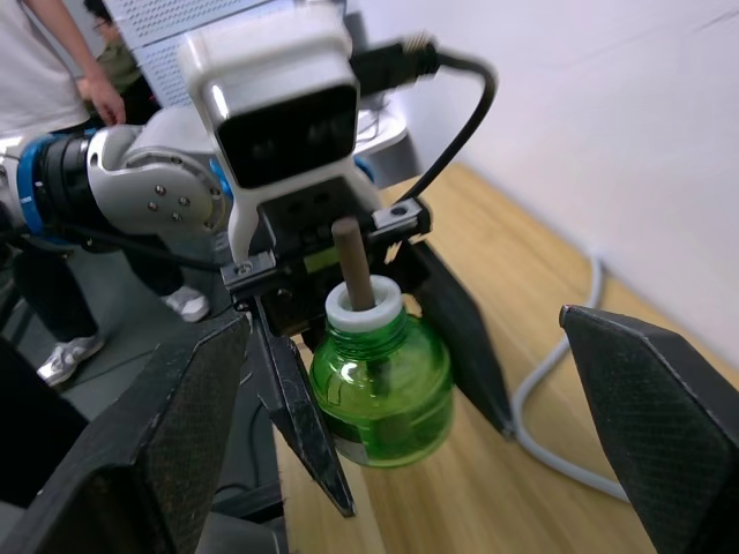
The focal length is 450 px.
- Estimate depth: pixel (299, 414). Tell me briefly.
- Around 12.3 cm.
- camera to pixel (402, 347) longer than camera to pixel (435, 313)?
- no
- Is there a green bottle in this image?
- yes
